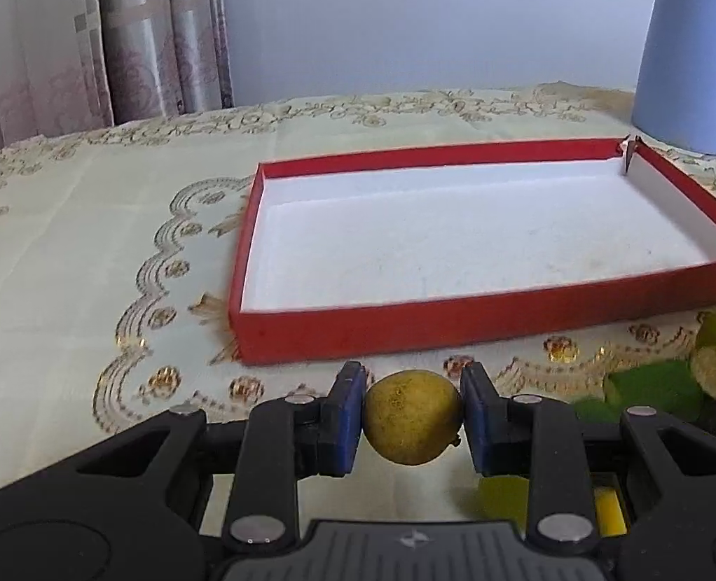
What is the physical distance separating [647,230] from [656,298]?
0.108 metres

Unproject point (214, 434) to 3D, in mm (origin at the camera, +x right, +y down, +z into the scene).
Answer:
(-29, 29, 101)

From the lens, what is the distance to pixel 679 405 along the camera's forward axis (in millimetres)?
183

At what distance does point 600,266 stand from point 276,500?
11.54 inches

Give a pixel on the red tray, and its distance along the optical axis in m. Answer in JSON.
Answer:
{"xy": [487, 323], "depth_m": 0.251}

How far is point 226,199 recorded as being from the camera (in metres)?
0.415

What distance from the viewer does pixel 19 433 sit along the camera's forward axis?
0.222 m

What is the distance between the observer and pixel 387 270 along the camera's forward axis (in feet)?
1.048

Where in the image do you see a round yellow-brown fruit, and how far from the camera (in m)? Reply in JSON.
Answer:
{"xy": [410, 432], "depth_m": 0.127}

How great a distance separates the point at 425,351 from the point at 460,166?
0.194 metres

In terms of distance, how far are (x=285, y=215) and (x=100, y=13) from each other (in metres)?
0.707

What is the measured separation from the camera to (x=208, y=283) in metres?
0.321

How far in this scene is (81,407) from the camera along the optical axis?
9.39 inches

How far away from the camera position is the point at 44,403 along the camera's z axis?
240 mm

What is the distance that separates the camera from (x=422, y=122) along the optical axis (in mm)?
531

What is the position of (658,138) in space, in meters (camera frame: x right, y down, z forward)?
(0.340, -0.170, 0.509)

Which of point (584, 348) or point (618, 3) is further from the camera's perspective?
point (618, 3)

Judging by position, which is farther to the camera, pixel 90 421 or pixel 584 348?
pixel 584 348

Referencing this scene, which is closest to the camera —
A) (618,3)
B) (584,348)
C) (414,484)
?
(414,484)
